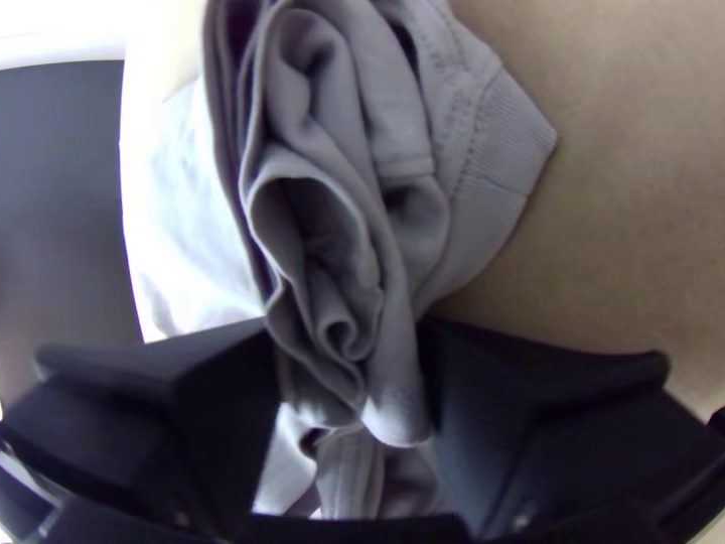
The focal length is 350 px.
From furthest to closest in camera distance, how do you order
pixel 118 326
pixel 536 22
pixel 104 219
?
pixel 118 326 > pixel 104 219 > pixel 536 22

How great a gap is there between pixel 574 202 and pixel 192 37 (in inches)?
8.61

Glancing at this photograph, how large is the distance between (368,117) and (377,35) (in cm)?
2.0

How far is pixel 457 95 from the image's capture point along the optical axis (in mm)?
65

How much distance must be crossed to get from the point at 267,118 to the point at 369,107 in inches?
0.93

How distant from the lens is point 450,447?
0.077 m

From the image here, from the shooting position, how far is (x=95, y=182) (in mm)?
1087

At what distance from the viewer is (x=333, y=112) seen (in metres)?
0.071

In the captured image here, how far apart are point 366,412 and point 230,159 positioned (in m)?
0.077

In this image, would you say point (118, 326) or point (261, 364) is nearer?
point (261, 364)

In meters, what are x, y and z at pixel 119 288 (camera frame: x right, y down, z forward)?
(-1.110, 0.111, 1.307)

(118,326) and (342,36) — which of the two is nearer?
(342,36)

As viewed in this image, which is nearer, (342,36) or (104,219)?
(342,36)

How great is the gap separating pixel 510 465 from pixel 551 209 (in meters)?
0.055

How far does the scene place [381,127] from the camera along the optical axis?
70mm

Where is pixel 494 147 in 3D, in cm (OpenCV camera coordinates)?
(2.8, -2.6, 6.6)

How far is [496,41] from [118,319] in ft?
5.783

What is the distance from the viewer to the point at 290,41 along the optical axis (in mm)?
68

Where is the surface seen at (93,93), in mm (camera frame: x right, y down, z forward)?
(-1079, -672, 923)

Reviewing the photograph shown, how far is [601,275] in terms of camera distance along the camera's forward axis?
0.215ft

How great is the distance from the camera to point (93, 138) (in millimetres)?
1008

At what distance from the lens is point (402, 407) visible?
0.273 feet

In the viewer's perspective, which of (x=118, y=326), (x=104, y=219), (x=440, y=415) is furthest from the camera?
(x=118, y=326)
